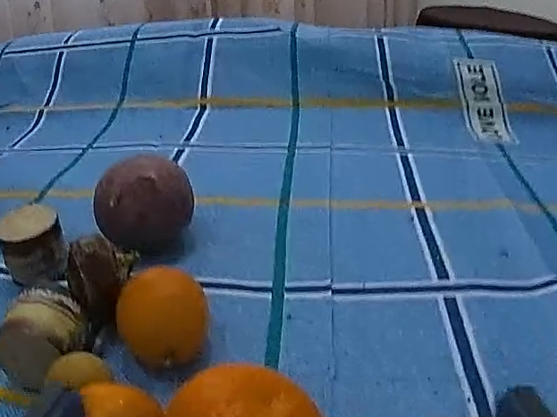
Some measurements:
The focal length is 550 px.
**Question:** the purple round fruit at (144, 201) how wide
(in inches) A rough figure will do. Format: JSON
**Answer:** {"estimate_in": 2}

